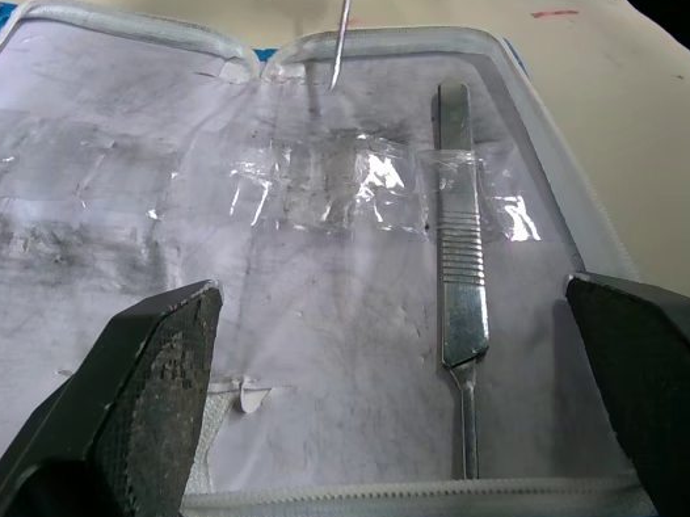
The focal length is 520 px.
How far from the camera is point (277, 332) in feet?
0.30

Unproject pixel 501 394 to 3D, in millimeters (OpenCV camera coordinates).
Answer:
(26, 22, 84)

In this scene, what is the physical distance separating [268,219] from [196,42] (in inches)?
3.21

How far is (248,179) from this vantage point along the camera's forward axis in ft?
0.38

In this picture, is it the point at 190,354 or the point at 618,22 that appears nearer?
the point at 190,354

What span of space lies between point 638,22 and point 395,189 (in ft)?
0.48

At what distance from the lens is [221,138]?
124 mm

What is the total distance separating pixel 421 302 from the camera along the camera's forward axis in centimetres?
9.4

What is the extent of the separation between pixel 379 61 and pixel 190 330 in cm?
10.4

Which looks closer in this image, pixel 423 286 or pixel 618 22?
pixel 423 286

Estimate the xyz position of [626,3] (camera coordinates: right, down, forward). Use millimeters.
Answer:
(116, -105, 204)

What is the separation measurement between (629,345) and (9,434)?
0.311 feet

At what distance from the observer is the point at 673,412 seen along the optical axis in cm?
6.8

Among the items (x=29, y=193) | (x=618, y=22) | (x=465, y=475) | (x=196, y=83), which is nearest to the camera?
(x=465, y=475)

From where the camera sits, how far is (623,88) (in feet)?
0.50

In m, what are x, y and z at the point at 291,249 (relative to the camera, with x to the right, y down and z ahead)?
(-0.011, -0.002, 0.105)

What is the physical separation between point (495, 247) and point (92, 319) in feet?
0.26

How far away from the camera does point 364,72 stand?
0.15 meters

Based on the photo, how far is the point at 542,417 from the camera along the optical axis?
0.08 metres

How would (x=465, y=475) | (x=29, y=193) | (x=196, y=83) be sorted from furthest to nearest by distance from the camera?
(x=196, y=83) > (x=29, y=193) > (x=465, y=475)

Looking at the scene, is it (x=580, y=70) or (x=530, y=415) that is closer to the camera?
(x=530, y=415)

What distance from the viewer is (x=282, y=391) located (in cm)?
8.6

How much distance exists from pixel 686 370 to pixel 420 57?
0.12 m
